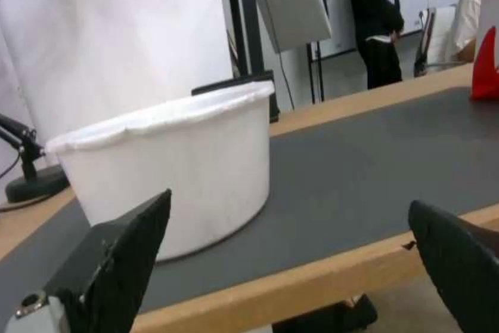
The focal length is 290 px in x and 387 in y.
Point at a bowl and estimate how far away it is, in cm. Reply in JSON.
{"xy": [171, 163], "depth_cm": 22.9}
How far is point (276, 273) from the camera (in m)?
0.23
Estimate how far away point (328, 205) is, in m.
0.30
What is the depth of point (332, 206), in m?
0.29
